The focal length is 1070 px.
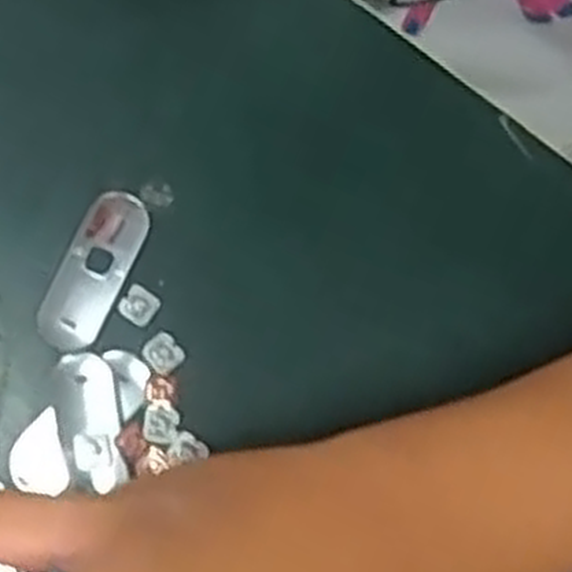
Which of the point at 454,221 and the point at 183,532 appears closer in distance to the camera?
the point at 183,532

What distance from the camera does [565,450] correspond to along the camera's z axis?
0.268m

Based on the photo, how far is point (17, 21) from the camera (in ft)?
1.087

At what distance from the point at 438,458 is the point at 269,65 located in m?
0.138

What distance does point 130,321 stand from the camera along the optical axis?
31.6 cm

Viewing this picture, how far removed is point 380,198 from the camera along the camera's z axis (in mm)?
327

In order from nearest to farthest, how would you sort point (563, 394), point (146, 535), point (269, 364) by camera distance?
point (146, 535)
point (563, 394)
point (269, 364)

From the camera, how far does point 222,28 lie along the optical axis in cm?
33.6

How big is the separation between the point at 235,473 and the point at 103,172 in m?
0.113

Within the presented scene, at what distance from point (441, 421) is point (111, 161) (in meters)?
0.129

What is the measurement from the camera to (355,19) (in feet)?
1.107

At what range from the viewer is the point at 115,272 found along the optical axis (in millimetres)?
319

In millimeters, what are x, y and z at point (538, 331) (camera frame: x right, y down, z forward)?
(74, 13, 326)

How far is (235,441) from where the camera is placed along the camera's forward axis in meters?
0.314

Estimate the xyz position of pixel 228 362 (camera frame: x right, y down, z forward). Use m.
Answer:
(-0.017, 0.023, 0.317)

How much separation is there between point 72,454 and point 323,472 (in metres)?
0.084

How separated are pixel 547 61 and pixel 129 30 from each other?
0.211m

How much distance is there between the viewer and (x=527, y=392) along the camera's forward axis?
0.925ft

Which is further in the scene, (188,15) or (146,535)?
(188,15)

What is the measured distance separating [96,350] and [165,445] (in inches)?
1.34

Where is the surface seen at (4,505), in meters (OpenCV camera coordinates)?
(-0.065, 0.051, 0.247)

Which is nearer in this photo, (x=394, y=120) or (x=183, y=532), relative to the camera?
(x=183, y=532)

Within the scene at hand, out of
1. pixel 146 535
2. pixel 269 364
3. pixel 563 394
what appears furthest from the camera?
pixel 269 364
